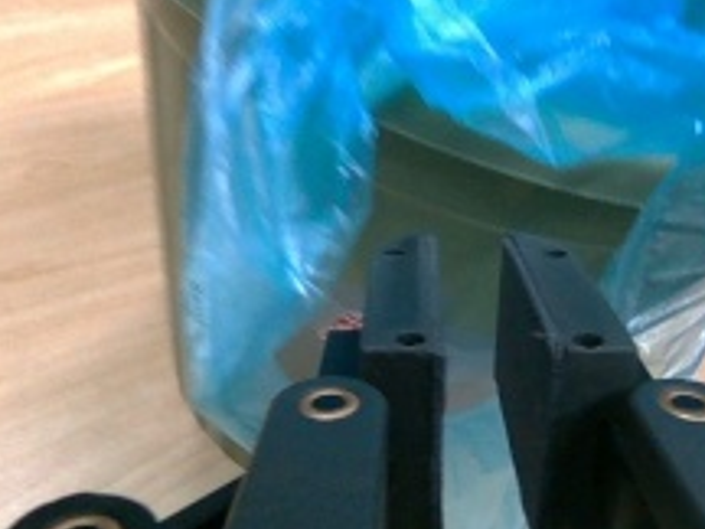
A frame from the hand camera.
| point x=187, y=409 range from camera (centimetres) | 28.1 |
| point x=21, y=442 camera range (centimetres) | 26.0 |
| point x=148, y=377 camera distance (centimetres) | 28.7 |
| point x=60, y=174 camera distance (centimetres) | 35.0 |
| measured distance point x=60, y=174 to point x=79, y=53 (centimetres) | 10.1 |
